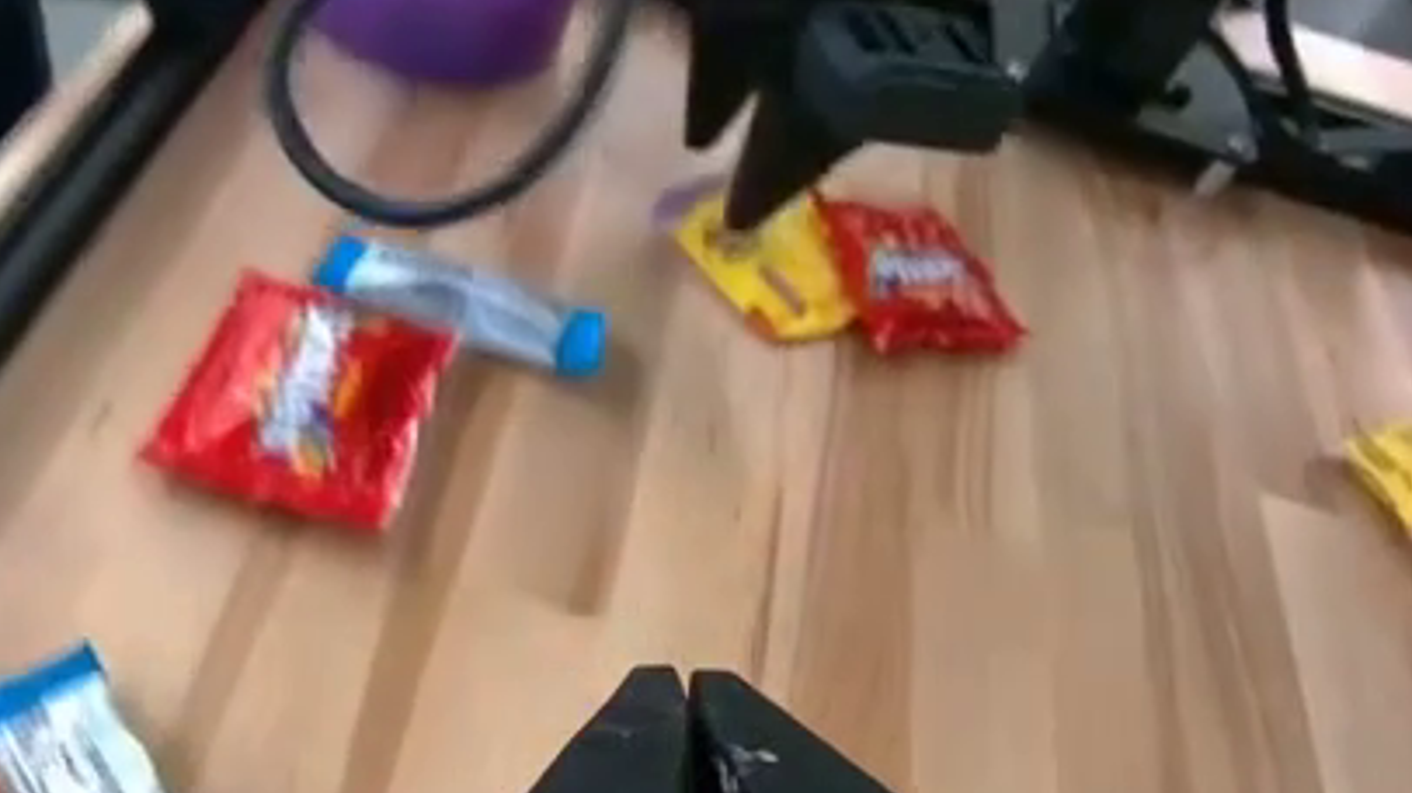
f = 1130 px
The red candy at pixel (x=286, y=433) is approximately 68mm in width.
